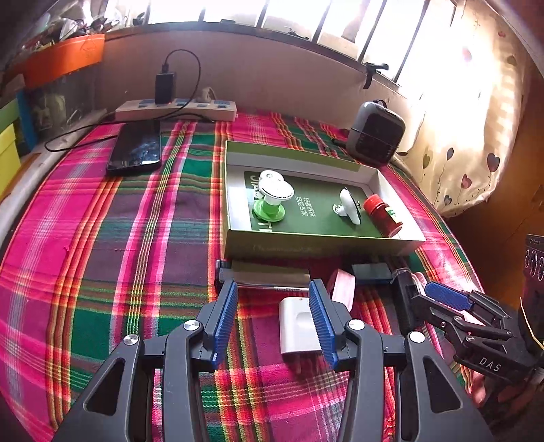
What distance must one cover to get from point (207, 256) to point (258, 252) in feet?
0.143

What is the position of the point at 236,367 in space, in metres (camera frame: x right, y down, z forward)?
(-0.024, 0.091, 0.117)

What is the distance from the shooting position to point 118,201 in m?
0.177

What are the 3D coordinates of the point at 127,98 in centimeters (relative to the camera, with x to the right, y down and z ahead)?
(-35.9, -32.9, 35.0)

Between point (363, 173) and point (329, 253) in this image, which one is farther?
point (363, 173)

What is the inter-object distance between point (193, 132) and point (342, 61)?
430 mm

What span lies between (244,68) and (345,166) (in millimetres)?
349

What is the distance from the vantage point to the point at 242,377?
114 millimetres

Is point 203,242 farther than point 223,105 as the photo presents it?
No

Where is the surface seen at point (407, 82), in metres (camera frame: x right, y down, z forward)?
(0.434, -0.476, 0.436)

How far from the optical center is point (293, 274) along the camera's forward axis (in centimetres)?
16.8

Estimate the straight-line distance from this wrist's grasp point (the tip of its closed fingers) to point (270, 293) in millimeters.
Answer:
34

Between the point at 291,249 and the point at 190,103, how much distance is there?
0.376 metres

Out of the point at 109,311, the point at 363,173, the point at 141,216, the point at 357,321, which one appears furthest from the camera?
the point at 363,173

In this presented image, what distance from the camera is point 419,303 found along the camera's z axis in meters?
0.138

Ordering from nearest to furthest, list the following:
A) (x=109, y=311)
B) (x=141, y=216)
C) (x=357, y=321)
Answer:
(x=357, y=321)
(x=109, y=311)
(x=141, y=216)

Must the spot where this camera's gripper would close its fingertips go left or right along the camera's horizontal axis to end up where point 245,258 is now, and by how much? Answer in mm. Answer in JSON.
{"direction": "left", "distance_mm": 21}

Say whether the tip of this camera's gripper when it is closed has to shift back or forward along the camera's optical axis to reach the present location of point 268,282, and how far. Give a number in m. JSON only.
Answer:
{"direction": "forward", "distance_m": 0.027}

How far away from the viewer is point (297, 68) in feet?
1.315

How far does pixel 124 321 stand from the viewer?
11.2 centimetres

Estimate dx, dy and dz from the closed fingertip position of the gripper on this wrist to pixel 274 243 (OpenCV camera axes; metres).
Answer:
(0.002, -0.025, 0.032)

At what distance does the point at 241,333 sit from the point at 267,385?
4.2 centimetres

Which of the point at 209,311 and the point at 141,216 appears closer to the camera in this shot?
the point at 209,311

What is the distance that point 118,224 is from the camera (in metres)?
0.161

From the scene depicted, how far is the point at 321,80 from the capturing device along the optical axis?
0.428 m

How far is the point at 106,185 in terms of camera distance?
18.6 cm

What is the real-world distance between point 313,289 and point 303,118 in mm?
527
